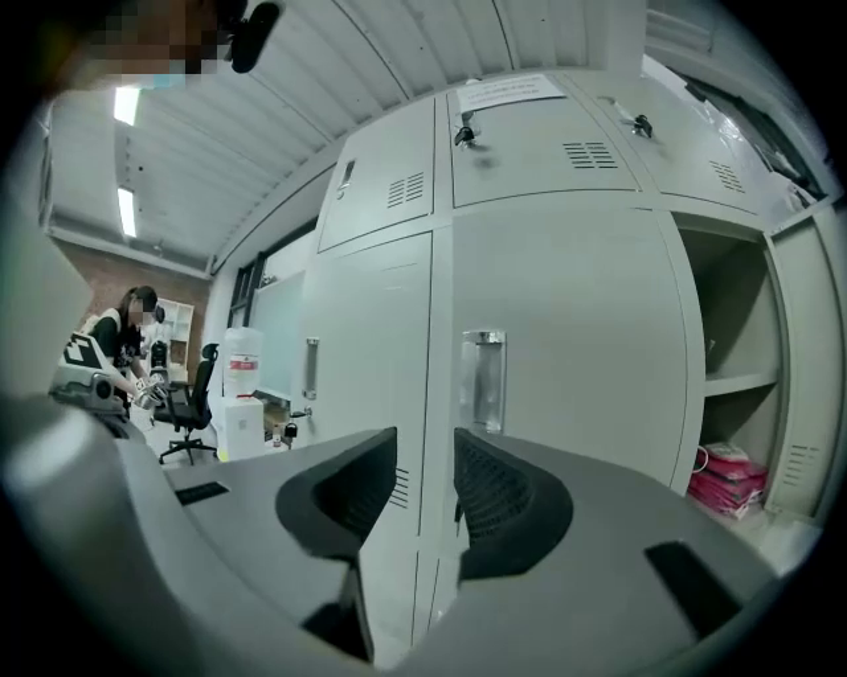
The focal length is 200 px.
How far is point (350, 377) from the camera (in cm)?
29.1
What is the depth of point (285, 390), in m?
1.802
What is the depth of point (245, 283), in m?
2.851
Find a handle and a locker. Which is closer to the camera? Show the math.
Handle: at (483, 349), depth ≈ 21.8 cm
Locker: at (380, 187), depth ≈ 33.2 cm
Comparison: 21.8 < 33.2
Closer to the camera: handle
